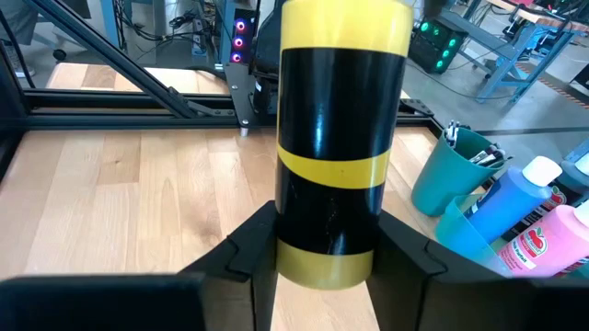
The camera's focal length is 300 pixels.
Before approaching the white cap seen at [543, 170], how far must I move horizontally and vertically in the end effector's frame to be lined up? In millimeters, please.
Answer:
It's 261 millimeters to the right and 64 millimeters down.
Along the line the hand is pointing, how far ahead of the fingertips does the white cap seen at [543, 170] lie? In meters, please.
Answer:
Roughly 0.203 meters ahead of the tips.
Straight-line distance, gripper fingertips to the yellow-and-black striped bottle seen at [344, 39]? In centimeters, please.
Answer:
6.3 centimeters away.
